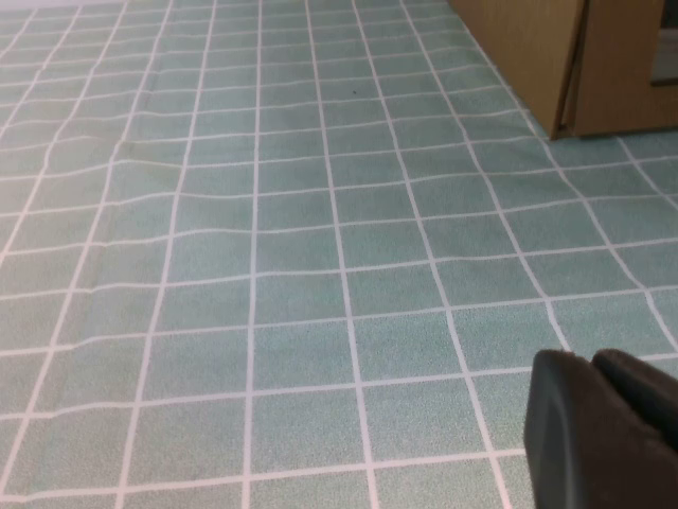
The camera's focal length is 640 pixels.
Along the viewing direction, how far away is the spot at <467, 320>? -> 31.6 centimeters or so.
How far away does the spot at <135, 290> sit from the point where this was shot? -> Maybe 34.9 centimeters.
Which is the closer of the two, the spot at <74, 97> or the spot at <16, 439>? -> The spot at <16, 439>, it seems.
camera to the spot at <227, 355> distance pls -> 30.7 centimeters from the camera.
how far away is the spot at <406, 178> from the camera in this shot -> 42.0 centimeters.
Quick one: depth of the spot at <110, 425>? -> 28.0 centimeters.
